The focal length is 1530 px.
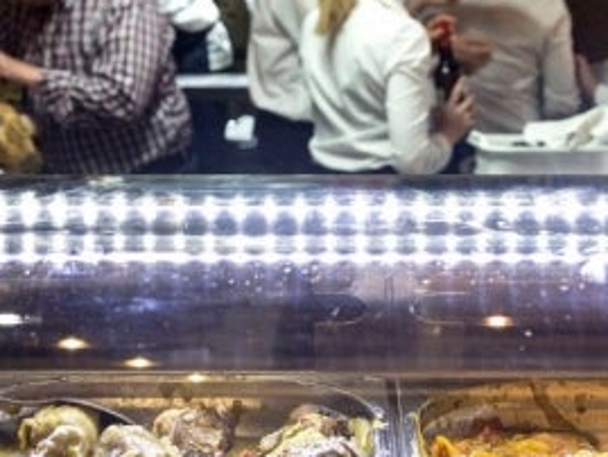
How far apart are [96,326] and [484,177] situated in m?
0.60

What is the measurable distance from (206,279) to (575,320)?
18.3 inches

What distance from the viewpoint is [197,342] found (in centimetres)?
191

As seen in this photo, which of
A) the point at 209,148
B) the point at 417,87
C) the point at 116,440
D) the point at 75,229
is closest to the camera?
the point at 116,440

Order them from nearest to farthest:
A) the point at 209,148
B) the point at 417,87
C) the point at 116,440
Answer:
the point at 116,440 → the point at 417,87 → the point at 209,148

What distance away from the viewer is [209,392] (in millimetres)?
1862

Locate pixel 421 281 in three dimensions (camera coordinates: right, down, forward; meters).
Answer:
(0.15, 0.07, 1.94)

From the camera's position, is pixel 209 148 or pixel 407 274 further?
pixel 209 148

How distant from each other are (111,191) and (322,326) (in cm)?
38

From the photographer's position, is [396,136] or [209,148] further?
[209,148]

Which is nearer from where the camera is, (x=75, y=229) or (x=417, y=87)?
(x=75, y=229)

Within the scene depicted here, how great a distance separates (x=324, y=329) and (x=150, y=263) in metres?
0.24

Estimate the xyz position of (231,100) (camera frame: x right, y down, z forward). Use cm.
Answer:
(-31, -55, 660)

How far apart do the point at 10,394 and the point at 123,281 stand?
0.70 ft

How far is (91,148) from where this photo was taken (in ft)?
15.5

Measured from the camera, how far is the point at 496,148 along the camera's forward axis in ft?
13.2

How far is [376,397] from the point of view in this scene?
1869 mm

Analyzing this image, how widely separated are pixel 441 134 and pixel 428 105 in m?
0.22

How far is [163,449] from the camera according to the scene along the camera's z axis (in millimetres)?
1705

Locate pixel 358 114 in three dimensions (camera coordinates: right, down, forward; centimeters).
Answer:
(16, -33, 445)

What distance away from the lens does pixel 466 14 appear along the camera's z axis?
4.95m

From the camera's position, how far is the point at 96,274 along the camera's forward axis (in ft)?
6.45

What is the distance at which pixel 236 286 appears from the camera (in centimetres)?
195
